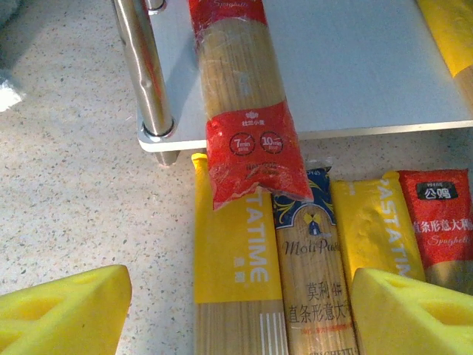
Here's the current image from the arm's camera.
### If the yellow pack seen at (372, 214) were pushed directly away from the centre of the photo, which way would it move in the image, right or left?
right

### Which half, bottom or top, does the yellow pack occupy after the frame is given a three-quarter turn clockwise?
top

